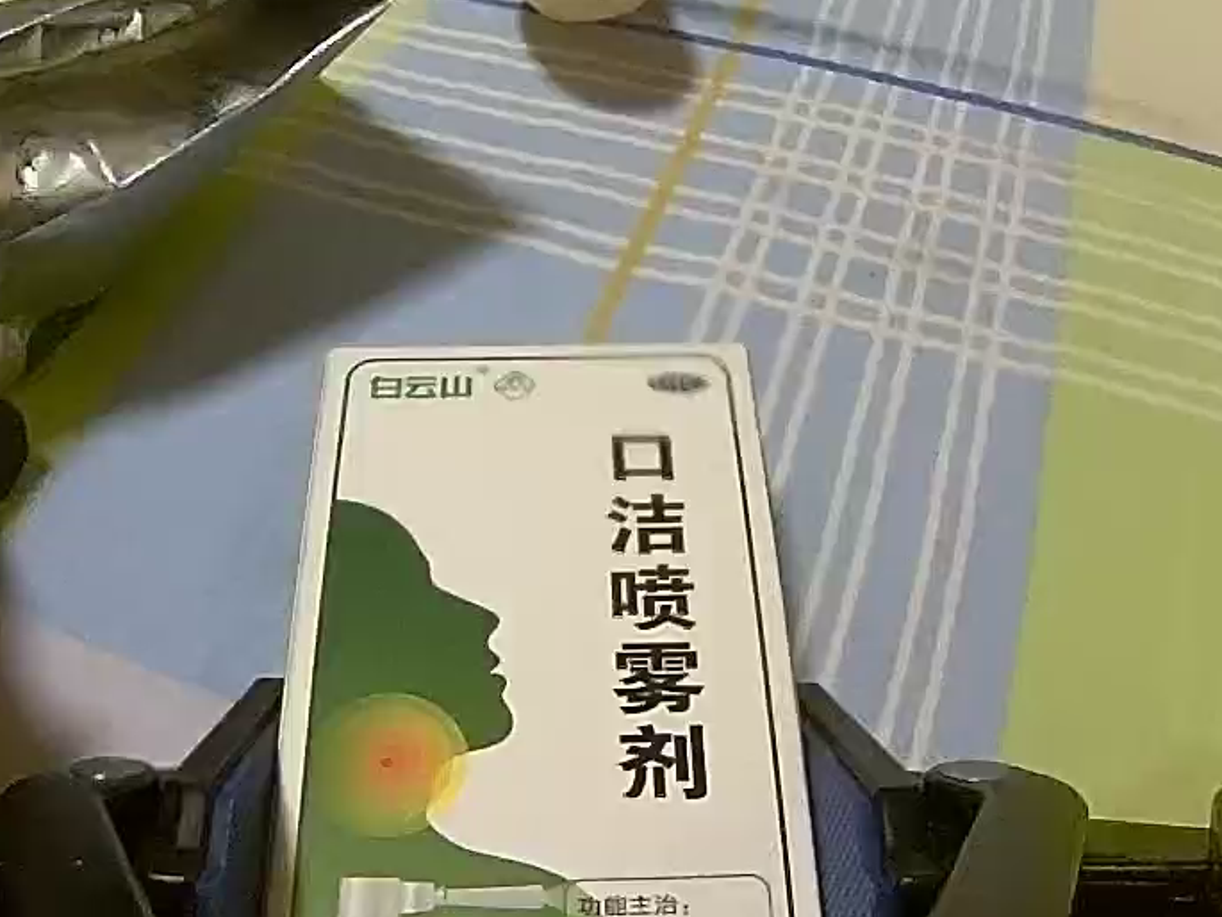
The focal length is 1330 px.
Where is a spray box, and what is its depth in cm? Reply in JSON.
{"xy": [548, 696], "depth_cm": 12.1}
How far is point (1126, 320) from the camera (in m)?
0.206
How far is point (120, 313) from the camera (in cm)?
21.2
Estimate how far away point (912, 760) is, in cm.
15.8
